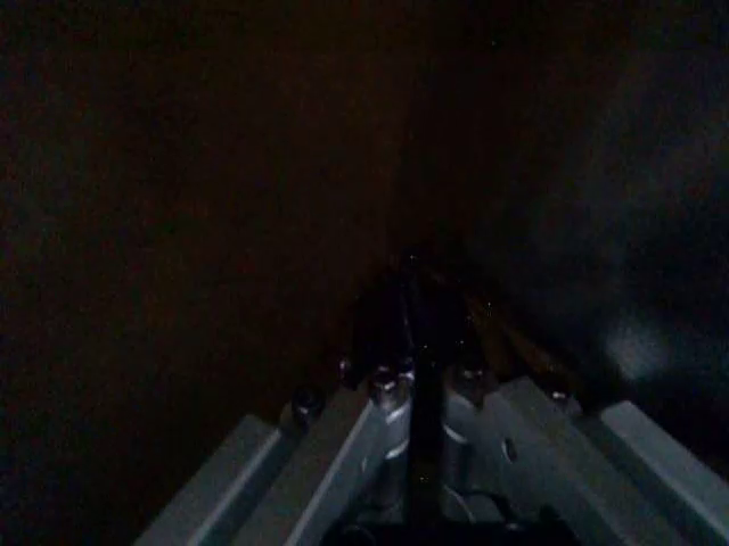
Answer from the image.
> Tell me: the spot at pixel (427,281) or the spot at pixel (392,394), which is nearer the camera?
the spot at pixel (392,394)
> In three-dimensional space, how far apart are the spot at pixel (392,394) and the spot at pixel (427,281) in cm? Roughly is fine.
That's roughly 4 centimetres.
